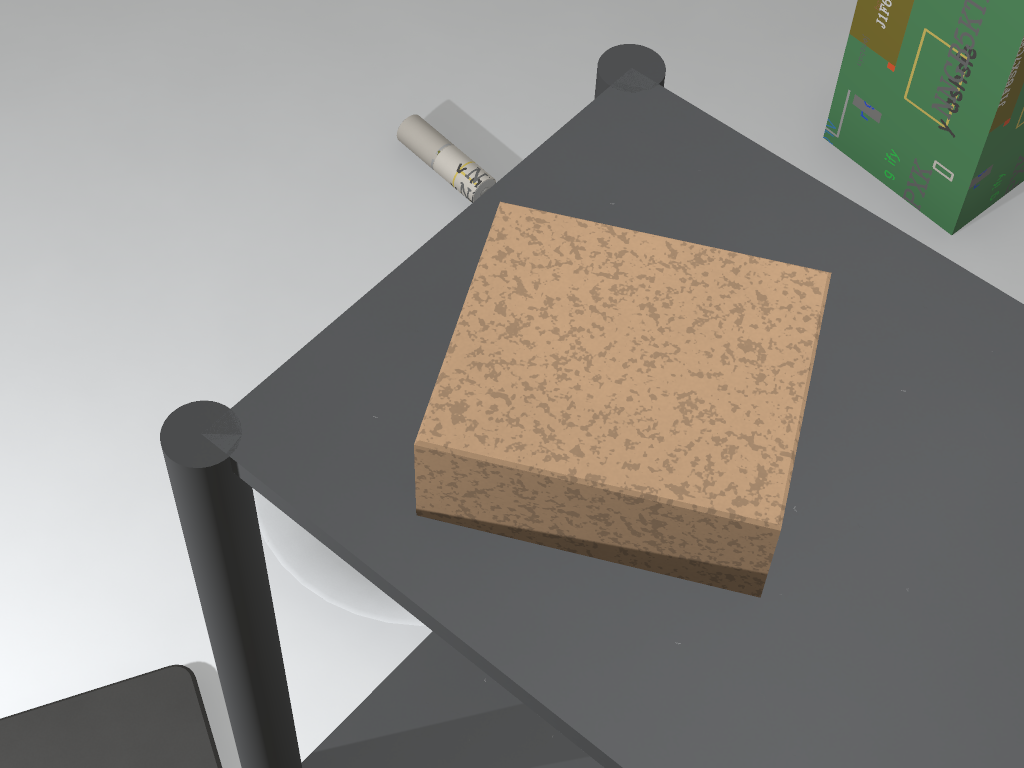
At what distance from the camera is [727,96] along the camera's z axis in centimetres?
101.9

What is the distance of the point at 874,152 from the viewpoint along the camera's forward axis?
38.27 inches

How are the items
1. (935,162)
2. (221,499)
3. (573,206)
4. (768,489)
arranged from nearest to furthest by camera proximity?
1. (768,489)
2. (221,499)
3. (573,206)
4. (935,162)

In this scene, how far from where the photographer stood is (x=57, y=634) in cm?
80.2

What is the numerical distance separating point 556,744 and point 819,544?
0.689 feet

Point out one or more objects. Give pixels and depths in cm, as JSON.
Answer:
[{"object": "battery", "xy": [444, 158], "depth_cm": 96.1}]

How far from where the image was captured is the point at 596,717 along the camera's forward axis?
0.34 metres

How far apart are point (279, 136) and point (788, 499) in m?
0.67

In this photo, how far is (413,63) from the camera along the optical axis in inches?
40.47

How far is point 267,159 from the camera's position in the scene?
0.98m

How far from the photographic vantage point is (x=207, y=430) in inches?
15.03

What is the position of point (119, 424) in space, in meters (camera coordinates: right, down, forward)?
(-0.199, 0.021, 0.871)

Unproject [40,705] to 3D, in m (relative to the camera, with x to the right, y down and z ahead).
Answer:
(-0.214, 0.146, 0.781)

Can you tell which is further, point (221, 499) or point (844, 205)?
point (844, 205)

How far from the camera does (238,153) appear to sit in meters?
0.98

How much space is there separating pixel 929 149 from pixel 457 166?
10.16 inches

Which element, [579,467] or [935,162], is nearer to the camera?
[579,467]

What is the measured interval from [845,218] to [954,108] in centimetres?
51.3
